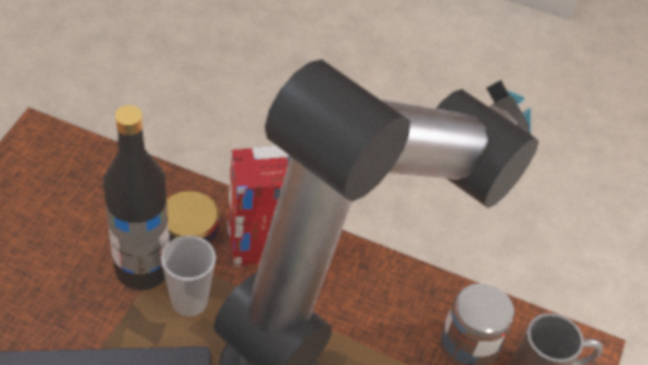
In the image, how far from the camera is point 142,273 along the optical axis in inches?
49.86

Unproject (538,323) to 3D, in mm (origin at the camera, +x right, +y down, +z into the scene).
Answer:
(266, 176, 1240)

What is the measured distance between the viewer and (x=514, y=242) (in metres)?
2.202

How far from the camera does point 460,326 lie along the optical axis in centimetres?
121.6

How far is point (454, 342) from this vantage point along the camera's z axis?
1239 mm

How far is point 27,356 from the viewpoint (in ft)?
3.949

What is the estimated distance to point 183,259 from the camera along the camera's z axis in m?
1.261

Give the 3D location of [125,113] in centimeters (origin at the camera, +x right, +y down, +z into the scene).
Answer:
(-22.2, -7.8, 109.0)

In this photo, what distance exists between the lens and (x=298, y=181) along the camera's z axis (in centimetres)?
95.5

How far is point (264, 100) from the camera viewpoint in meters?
2.402

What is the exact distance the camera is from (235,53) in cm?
249.5
